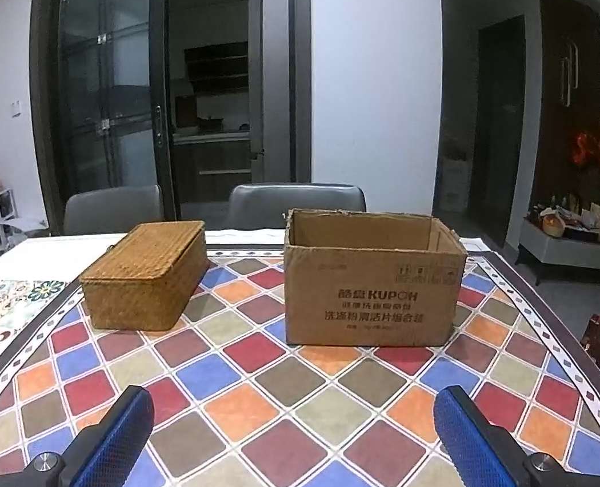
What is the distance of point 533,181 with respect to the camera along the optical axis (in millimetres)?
2217

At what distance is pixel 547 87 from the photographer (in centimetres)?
192.5

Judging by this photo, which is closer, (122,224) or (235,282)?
(235,282)

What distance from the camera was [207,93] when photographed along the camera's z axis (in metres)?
3.548

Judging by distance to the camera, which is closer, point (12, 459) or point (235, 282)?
point (12, 459)

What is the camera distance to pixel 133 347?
0.459 metres

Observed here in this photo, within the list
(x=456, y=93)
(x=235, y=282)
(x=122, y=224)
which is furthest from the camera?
(x=456, y=93)

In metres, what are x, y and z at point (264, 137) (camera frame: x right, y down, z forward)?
(-0.178, -0.549, 1.756)

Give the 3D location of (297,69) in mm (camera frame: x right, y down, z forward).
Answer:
(-8, -769, 1417)

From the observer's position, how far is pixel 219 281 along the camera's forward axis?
2.123 ft

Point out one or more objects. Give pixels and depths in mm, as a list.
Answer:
- table (12, 268): 738 mm
- fridge (268, 85): 1630 mm
- colourful diamond-pattern cloth (298, 416): 352 mm

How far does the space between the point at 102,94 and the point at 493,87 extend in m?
3.270

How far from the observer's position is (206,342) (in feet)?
1.566

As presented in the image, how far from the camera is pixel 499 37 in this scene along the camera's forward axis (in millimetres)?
2534

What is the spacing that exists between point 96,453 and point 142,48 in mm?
1933

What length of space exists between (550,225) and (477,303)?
6.526ft

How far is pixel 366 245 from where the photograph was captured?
0.556 meters

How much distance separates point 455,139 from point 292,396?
12.068 ft
